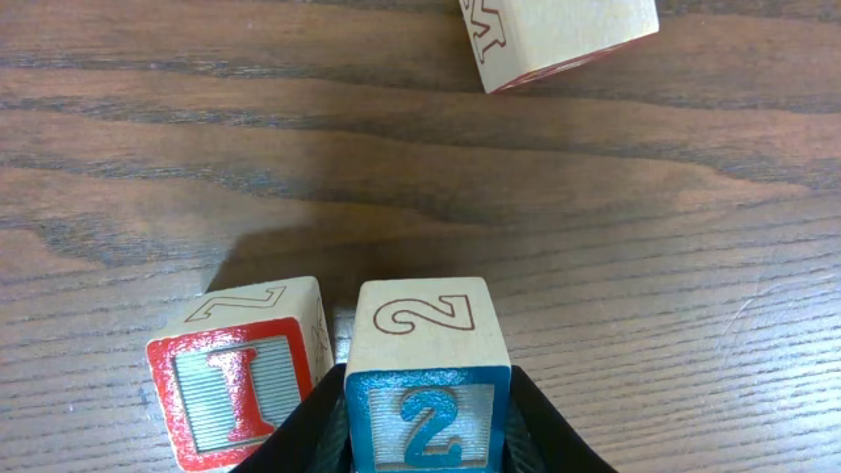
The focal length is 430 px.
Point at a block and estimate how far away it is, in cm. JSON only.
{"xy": [427, 375], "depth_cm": 7.3}
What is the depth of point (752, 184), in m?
0.123
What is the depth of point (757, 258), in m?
0.128
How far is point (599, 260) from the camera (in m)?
0.121
